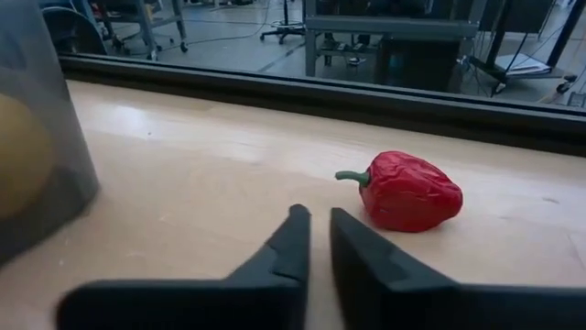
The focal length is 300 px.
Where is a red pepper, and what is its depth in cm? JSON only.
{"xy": [409, 192], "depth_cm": 10.6}
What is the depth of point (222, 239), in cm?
10.8
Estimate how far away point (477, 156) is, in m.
0.148
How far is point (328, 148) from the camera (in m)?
0.156
